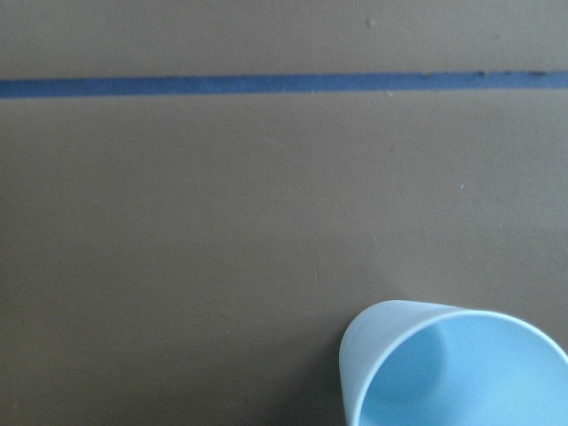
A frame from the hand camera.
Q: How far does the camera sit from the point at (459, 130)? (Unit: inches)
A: 8.7
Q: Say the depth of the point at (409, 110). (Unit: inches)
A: 8.7
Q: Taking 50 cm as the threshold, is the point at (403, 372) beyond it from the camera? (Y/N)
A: N
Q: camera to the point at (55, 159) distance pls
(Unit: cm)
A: 21.2
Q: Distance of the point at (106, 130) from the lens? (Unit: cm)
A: 21.4
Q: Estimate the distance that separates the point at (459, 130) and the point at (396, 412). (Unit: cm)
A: 15.0
